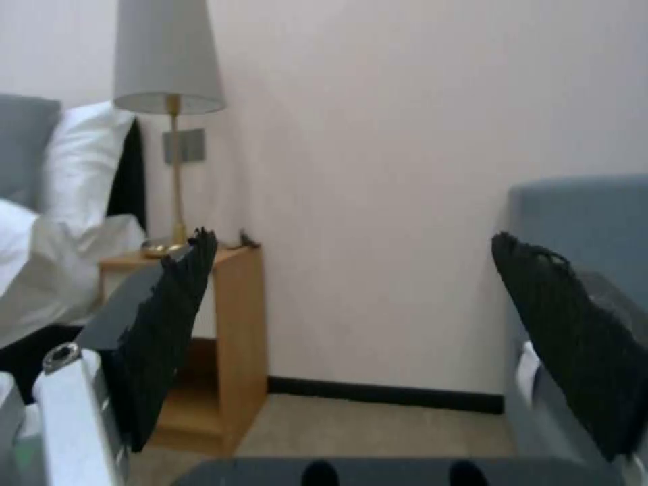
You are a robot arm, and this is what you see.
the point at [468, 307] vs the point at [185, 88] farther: The point at [468, 307].
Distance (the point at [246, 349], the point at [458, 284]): 71.7cm.
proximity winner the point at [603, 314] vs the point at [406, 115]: The point at [603, 314].
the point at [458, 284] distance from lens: 108.7cm.
